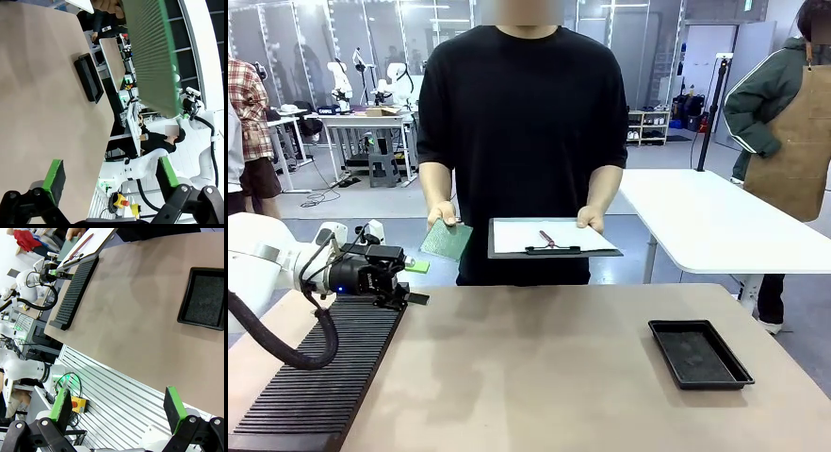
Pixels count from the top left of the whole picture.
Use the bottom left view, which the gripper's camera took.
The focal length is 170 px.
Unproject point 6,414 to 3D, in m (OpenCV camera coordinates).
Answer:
(-1.607, 1.130, 2.017)

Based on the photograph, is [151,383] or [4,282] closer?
[151,383]

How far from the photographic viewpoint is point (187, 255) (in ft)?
1.649

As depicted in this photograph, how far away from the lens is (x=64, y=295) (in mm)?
1046

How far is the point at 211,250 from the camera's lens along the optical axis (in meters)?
0.441

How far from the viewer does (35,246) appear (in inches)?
112.04

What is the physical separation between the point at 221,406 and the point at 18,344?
2050 millimetres

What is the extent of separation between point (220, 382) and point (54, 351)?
2.053 metres

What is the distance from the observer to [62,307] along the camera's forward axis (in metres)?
0.960

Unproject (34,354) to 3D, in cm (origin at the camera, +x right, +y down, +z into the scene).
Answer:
(-114.0, 20.5, 227.8)

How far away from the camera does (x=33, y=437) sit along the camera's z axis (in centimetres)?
8.4

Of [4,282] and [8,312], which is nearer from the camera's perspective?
[8,312]

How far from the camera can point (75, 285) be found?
93.6 cm

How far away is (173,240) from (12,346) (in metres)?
2.300

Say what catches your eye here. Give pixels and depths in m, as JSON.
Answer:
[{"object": "tray", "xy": [206, 298], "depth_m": 0.414}]

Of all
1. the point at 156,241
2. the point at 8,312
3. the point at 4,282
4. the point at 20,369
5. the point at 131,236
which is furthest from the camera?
the point at 4,282

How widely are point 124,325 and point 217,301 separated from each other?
1.107 feet

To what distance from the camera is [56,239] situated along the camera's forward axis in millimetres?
3112
